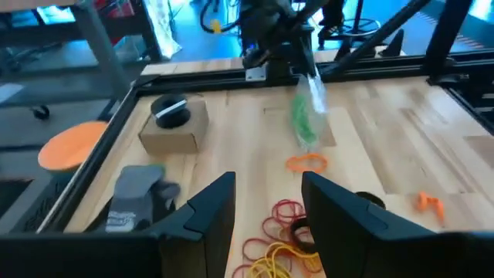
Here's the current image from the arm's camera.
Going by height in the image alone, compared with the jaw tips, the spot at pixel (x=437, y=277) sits lower.
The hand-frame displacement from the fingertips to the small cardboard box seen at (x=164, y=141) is 0.168m to the left, 0.103m down and 0.337m forward.
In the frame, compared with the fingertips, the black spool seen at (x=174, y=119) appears higher.
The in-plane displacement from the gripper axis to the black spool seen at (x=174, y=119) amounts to 0.147m to the left and 0.062m down.
